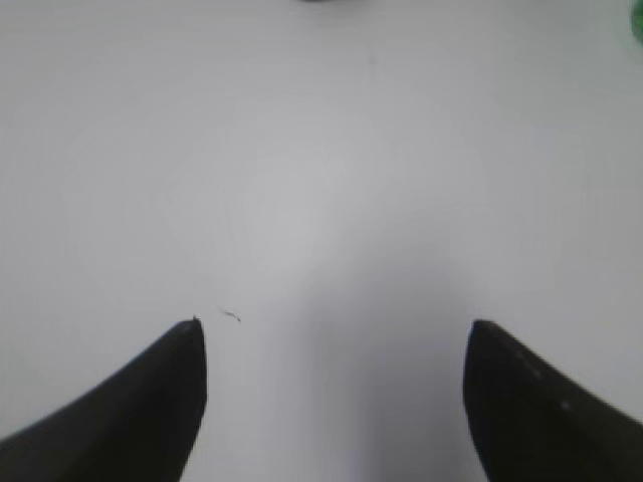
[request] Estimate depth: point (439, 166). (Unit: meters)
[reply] 0.312
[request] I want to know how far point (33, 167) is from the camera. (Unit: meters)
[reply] 0.334
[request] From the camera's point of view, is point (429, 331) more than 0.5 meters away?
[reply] No
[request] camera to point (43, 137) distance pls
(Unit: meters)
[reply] 0.336
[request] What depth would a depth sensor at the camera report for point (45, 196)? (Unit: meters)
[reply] 0.331
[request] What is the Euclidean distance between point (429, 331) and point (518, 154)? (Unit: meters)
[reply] 0.123
